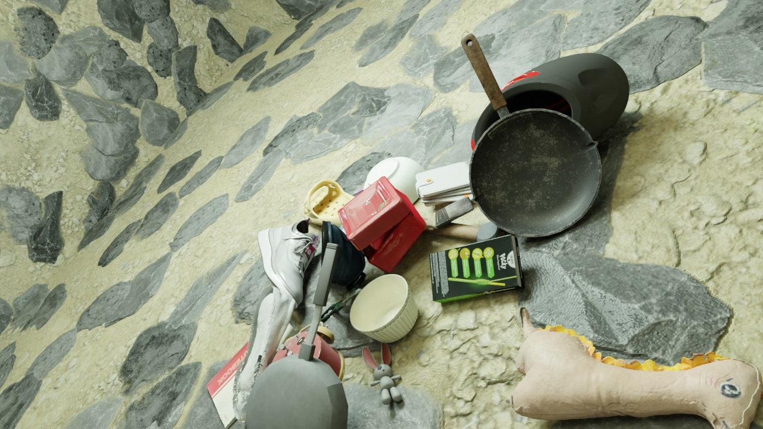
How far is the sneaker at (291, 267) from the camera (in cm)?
119.3
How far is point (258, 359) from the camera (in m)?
0.97
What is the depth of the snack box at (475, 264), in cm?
87.3
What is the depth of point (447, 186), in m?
1.06
